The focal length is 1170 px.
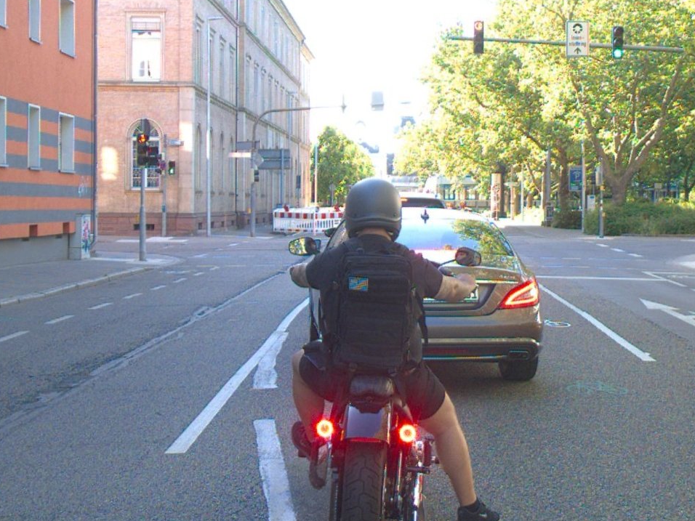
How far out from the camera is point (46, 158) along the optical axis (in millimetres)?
27564

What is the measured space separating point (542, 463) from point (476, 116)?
69.2 meters

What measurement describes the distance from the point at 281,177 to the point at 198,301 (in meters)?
59.5

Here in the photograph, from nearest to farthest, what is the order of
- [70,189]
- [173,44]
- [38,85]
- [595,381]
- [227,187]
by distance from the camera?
[595,381] → [38,85] → [70,189] → [173,44] → [227,187]

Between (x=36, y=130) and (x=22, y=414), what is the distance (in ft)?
63.2

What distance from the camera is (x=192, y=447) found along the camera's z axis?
755 centimetres

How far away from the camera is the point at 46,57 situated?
2738cm

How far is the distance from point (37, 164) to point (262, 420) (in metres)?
20.1

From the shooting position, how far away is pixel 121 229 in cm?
4885

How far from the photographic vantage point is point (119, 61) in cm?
4858

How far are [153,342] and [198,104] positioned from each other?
3716cm

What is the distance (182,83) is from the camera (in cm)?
4837

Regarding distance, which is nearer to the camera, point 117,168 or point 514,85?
point 117,168

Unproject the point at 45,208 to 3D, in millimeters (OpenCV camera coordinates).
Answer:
(-6925, -1139, 27529)

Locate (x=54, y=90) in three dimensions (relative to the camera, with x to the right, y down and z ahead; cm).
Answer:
(-689, -382, 2805)

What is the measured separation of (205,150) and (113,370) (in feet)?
134

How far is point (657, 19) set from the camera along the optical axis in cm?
4840

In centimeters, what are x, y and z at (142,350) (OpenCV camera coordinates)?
(-217, 91, 1276)

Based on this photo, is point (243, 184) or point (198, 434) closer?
point (198, 434)

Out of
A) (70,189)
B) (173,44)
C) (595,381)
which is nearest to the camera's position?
(595,381)

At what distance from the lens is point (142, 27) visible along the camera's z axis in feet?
160

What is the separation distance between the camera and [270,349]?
12457 mm

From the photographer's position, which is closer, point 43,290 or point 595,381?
point 595,381
